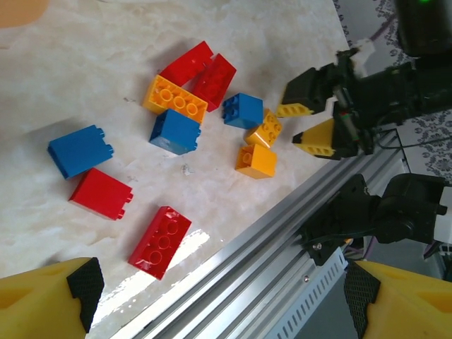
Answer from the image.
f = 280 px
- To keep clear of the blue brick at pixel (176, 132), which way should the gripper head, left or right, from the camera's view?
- Right.
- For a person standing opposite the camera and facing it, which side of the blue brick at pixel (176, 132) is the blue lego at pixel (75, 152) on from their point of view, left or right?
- Right.
